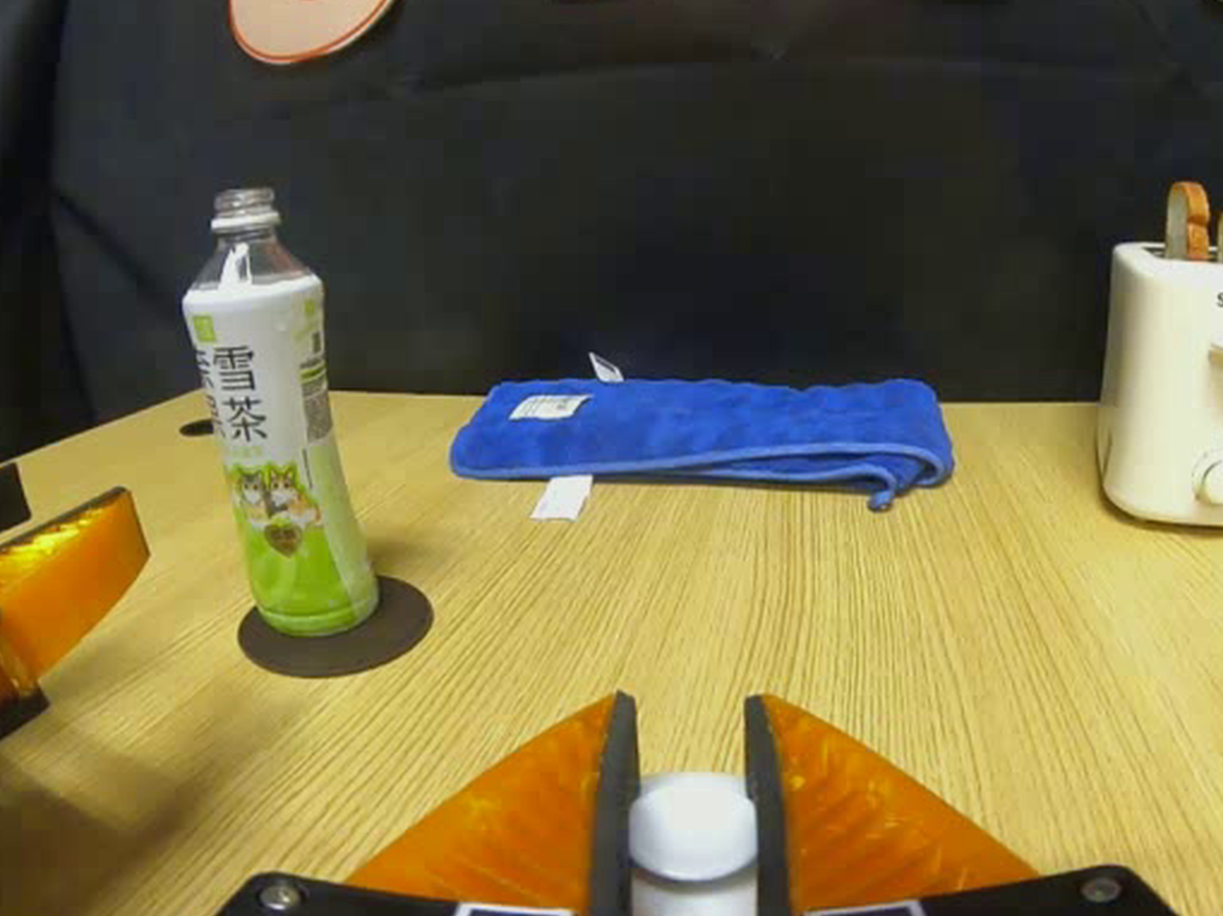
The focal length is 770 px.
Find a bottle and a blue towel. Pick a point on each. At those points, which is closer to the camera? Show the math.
Bottle: at (252, 305), depth ≈ 25.4 cm
Blue towel: at (701, 430), depth ≈ 52.6 cm
Comparison: 25.4 < 52.6
Closer: bottle
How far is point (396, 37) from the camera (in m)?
0.63
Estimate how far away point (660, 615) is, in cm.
33.6
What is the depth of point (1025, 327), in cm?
60.3
